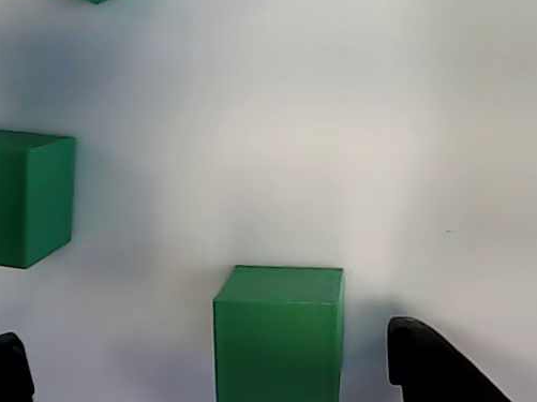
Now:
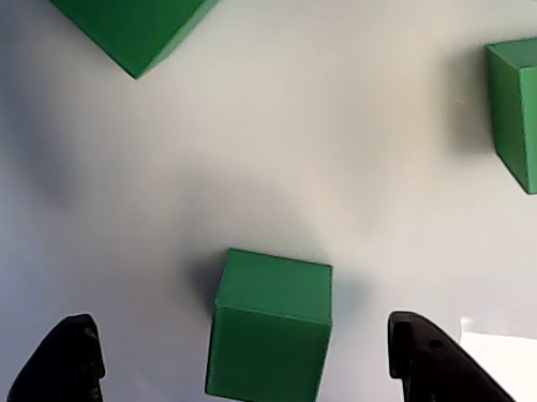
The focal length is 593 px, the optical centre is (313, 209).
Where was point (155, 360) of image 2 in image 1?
out of view
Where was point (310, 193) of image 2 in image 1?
out of view
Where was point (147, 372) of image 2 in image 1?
out of view
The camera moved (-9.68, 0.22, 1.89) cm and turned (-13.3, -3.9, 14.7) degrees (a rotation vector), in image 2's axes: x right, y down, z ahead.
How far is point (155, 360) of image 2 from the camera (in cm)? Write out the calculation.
In image 1: out of view, so can't triangulate
Depth: about 12.0 cm
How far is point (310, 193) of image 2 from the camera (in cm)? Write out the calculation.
In image 1: out of view, so can't triangulate
Depth: about 10.3 cm
